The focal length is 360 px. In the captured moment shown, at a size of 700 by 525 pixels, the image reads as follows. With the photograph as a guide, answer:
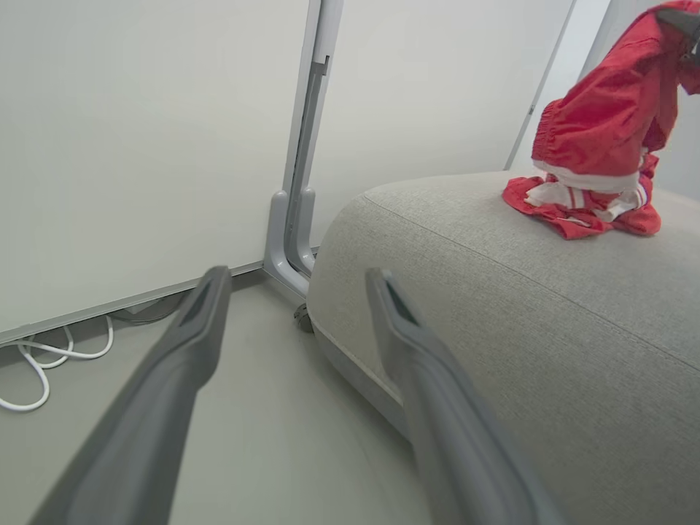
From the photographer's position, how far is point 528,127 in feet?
4.626

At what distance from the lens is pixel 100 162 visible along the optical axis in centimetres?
44.3

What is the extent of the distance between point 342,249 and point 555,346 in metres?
0.275

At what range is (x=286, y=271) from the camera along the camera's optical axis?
0.771m

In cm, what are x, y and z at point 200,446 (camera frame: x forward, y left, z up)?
(47.1, 20.5, -25.3)

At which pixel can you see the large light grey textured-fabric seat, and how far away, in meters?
[572, 306], 0.341 meters

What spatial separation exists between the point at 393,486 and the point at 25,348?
1.995ft

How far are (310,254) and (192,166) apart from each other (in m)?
0.361

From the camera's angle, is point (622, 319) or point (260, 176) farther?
point (260, 176)

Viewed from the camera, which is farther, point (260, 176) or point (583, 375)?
point (260, 176)

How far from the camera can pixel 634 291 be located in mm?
345

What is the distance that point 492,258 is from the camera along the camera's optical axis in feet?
1.276

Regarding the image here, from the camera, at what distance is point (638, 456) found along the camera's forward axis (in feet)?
0.985

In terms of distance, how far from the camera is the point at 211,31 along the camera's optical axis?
0.471 meters

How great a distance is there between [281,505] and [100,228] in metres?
0.457

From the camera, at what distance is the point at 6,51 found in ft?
1.055

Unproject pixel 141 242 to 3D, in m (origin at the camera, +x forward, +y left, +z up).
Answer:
(0.543, 0.340, 0.033)

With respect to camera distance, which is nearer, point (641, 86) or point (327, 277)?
point (641, 86)
